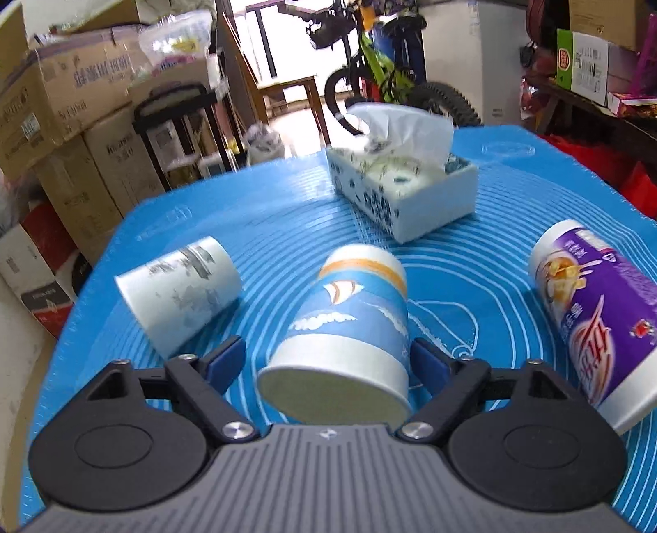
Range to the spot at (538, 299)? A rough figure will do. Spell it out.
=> Seven inches.
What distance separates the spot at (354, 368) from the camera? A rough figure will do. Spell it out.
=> Four inches.
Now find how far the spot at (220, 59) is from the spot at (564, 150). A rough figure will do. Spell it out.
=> Sixty-two inches.
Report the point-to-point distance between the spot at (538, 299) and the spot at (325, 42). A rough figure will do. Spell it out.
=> Fifty-one inches.
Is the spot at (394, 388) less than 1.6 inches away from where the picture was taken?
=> Nope.
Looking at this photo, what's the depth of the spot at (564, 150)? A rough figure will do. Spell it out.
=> Twenty-six inches.
